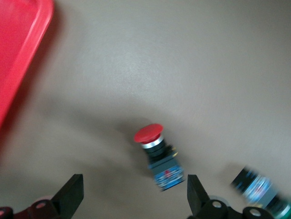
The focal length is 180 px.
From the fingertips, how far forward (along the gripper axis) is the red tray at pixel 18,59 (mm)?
About 34 mm, forward only.
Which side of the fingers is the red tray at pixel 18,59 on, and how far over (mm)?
Should be 128 mm to the left.
